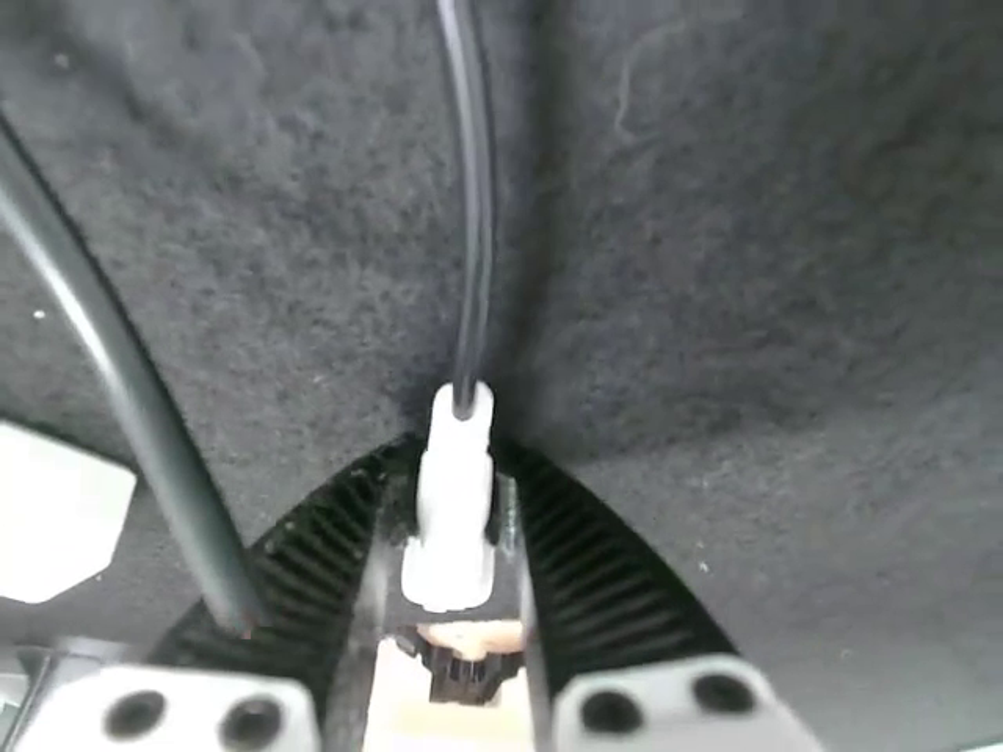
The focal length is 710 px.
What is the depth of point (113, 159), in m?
0.080
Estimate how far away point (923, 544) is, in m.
0.135
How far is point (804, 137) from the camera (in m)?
0.073
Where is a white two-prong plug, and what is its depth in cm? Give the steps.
Pixel: (448, 500)
Opposite edges: (417, 497), (491, 497)
Size in the image = 491 - 417 = 74 px
True size ≈ 1.2 cm
Distance = focal length × true size / size in the image = 710 × 1.2 / 74 = 11.5 cm
